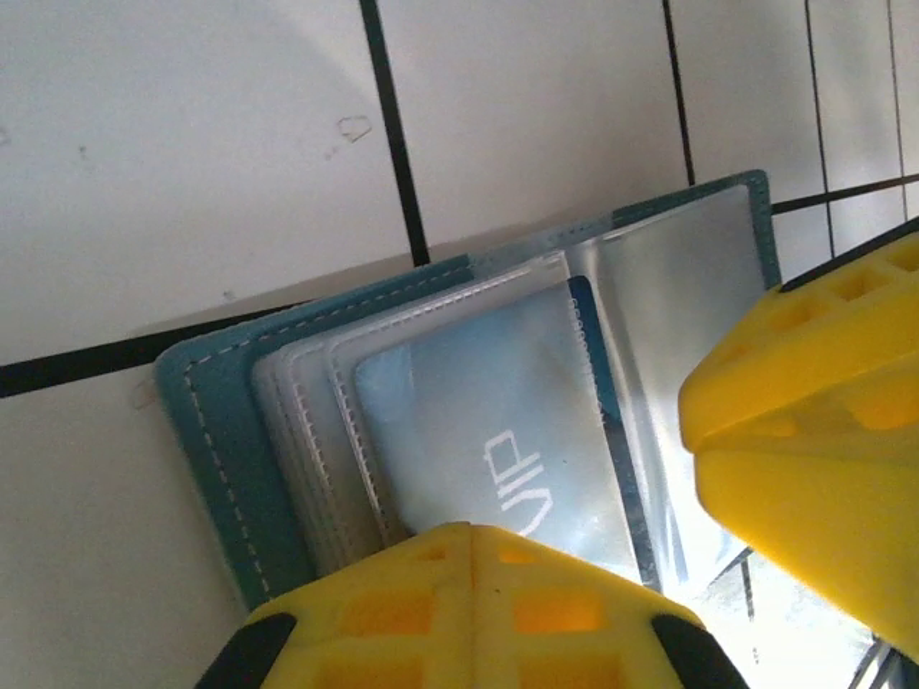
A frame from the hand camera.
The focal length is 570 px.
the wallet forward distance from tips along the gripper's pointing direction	2 cm.
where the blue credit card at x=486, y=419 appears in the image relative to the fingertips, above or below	Above.
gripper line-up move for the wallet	Right 1 cm, up 2 cm.
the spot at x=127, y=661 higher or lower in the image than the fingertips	Lower.
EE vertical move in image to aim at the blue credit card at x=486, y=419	Up.
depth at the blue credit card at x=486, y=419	10 cm.
